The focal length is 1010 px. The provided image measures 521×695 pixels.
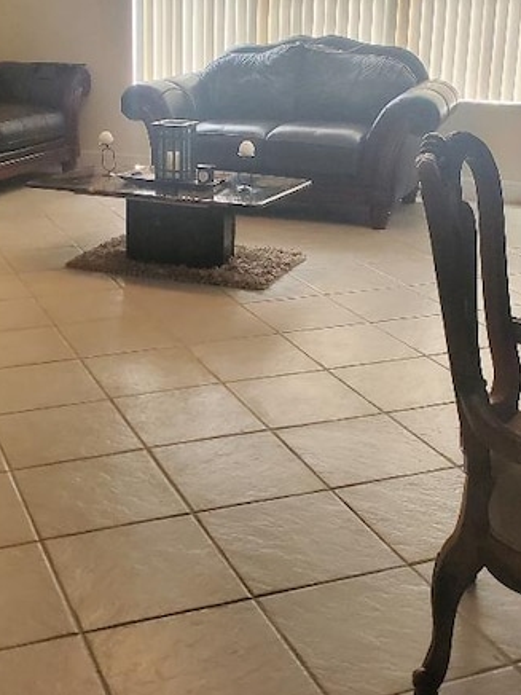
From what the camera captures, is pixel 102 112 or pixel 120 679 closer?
pixel 120 679

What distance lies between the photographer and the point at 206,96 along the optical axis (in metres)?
6.38

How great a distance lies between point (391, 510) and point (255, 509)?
34 centimetres

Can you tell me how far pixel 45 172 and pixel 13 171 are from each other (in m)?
0.54

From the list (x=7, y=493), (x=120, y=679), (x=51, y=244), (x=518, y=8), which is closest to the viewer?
(x=120, y=679)

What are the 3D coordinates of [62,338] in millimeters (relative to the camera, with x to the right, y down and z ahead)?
(-742, -33, 3751)

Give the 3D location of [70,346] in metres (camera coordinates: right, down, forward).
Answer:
(-0.70, 0.00, 3.68)

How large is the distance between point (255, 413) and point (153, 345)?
71 cm

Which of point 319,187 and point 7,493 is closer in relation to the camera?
point 7,493

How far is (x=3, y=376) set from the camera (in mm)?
3371

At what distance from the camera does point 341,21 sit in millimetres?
6524

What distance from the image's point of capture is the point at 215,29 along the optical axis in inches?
268

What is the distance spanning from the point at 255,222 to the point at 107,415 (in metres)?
2.88

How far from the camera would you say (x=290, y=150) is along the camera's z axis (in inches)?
222

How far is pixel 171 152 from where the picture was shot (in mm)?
4620

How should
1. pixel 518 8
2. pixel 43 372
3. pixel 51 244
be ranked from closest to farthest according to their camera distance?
1. pixel 43 372
2. pixel 51 244
3. pixel 518 8

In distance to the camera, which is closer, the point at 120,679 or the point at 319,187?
the point at 120,679

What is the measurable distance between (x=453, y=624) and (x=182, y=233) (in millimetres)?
2987

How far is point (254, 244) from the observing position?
522cm

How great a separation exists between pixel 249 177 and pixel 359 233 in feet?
2.92

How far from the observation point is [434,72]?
6.46 m

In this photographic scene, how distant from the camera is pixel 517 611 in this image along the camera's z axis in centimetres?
223

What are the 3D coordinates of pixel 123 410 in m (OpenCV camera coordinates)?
(-0.43, 0.20, 3.14)
